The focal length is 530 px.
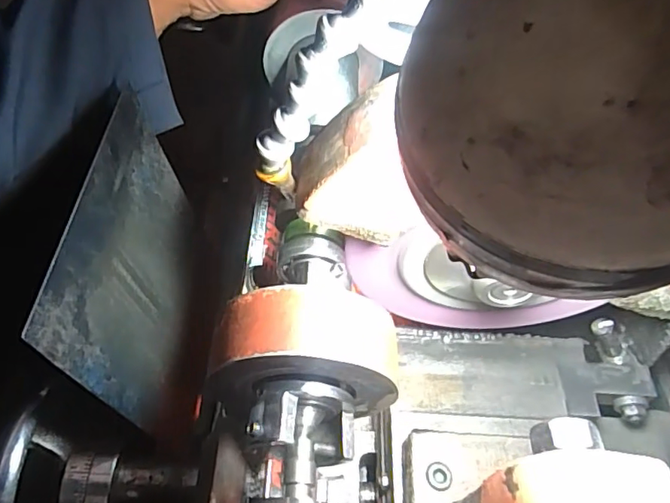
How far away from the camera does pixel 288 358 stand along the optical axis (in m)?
0.203

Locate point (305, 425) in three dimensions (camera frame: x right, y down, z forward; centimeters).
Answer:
(-1.2, 7.0, 22.1)

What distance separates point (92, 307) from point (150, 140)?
4.95 inches

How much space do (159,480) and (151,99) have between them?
247mm

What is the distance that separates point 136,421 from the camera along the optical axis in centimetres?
32.3

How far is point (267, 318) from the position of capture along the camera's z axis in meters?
0.209

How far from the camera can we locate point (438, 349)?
1.164 ft

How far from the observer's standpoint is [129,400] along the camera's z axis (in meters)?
0.313

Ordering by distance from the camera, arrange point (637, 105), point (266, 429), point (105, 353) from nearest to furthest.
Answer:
1. point (637, 105)
2. point (266, 429)
3. point (105, 353)

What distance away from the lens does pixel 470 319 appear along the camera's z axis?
0.329m

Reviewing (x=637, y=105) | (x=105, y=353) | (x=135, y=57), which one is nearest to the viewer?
(x=637, y=105)

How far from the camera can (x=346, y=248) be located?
0.268 m

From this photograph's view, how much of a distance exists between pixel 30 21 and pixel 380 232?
0.235 metres

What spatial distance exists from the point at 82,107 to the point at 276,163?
0.178 m

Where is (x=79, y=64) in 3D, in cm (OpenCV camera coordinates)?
(-15.6, -11.5, 31.7)

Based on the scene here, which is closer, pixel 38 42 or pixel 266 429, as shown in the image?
pixel 266 429

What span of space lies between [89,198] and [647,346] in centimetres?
35.1

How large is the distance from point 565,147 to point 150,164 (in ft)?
1.022

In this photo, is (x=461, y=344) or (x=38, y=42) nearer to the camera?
(x=38, y=42)

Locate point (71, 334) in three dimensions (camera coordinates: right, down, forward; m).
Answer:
(-0.128, 0.040, 0.257)

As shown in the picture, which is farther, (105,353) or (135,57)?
(135,57)

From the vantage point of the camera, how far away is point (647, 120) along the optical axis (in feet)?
0.242

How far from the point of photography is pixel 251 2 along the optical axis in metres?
0.326
